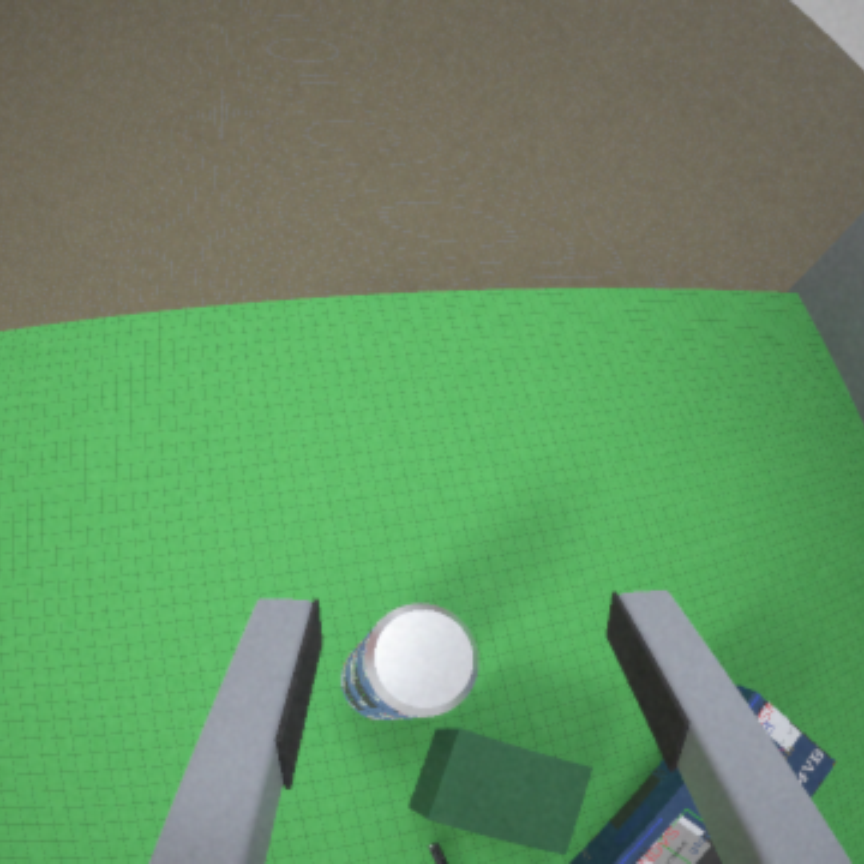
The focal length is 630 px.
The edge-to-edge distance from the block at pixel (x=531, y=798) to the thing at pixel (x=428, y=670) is 2.2 cm.
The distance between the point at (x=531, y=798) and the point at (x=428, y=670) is 12.9 cm.
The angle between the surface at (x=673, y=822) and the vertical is 71°.
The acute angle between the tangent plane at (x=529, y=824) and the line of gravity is 90°.
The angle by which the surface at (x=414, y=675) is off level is 0°.
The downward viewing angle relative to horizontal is 60°.
